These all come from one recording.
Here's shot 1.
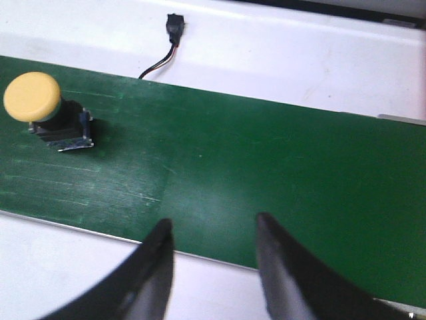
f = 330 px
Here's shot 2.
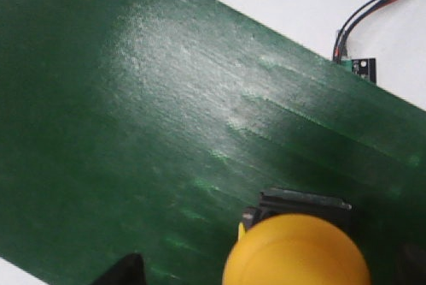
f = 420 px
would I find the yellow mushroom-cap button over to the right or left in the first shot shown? Left.
